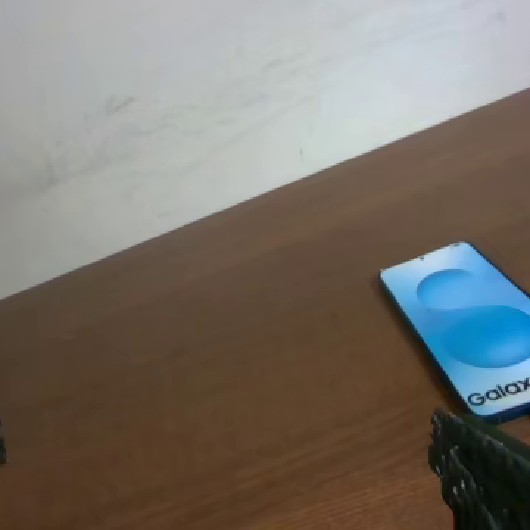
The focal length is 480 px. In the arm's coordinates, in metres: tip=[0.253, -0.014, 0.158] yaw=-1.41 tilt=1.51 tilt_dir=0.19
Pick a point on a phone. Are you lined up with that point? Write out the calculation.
Phone: pixel (514, 362)
Where the gripper would land if lowered vertically: below the picture
Gap right in the picture ≈ 0.115 m
Gap up in the picture ≈ 0.146 m
Picture right, in the arm's axes = (cos(yaw), sin(yaw)) = (cos(-1.41), sin(-1.41)) = (0.160, -0.987)
Picture up, in the arm's axes = (-sin(yaw), cos(yaw)) = (0.987, 0.160)
Move = gap right · picture right + gap up · picture up = 0.115 · (0.160, -0.987) + 0.146 · (0.987, 0.160) = (0.163, -0.090) m
Target = tip + move = (0.253, -0.014) + (0.163, -0.090) = (0.416, -0.104) m
Length of the move = √(0.163² + (-0.090)²) = 0.186 m
Lined up (within 0.02 m)? 0.186 ≥ 0.02, so no
